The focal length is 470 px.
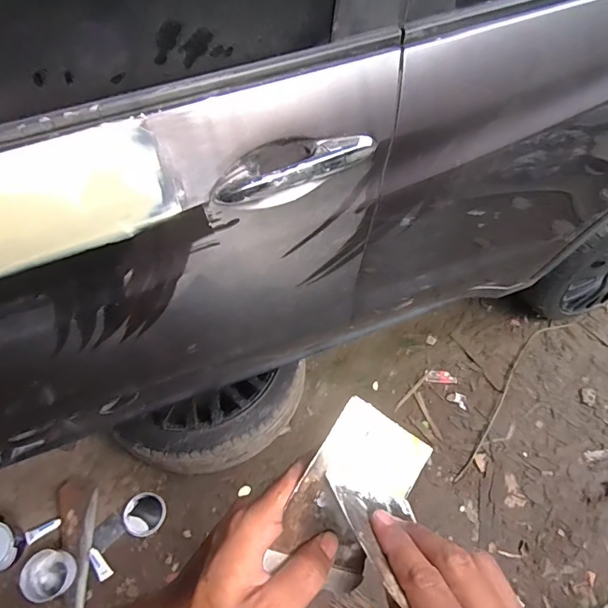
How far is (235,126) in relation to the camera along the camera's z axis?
2.106 ft

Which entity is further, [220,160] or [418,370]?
[418,370]

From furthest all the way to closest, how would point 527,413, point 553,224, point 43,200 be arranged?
point 527,413 > point 553,224 > point 43,200

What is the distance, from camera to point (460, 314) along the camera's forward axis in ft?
5.965

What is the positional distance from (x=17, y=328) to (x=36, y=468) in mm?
989

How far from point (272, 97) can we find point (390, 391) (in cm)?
120.0

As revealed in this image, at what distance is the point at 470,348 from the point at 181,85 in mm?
1441

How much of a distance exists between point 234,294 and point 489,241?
733 mm

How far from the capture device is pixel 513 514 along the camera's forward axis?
4.594 ft

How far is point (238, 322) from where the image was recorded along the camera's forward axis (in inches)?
37.67

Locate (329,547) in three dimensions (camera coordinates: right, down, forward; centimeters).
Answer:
(1.6, 15.6, 29.4)

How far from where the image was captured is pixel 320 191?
0.734 metres

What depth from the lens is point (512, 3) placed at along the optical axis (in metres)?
0.700

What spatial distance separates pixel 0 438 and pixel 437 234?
1135 millimetres

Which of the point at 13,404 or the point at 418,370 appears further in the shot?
the point at 418,370

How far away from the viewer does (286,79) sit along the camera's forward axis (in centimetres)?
64.3

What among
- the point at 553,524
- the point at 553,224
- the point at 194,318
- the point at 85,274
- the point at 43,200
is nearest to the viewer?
the point at 43,200

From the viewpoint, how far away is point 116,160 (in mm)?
615

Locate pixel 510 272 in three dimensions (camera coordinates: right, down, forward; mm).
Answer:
(581, -88, 1308)

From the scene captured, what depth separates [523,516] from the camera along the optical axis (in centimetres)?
139.7

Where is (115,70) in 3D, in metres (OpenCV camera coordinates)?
(-0.234, -0.290, 0.591)

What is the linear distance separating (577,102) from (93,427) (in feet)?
4.145
